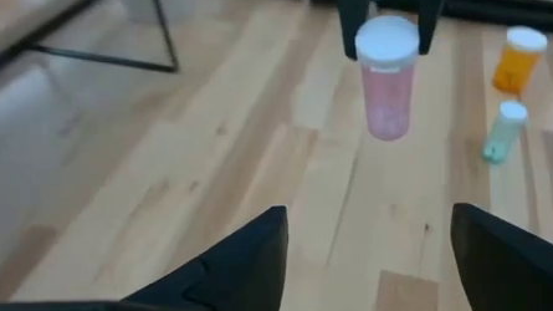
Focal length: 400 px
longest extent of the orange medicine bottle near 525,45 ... 7.7 centimeters
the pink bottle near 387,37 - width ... 2.1 centimeters
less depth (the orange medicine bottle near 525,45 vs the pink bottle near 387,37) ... the pink bottle
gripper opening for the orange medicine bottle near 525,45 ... 3.9 centimeters
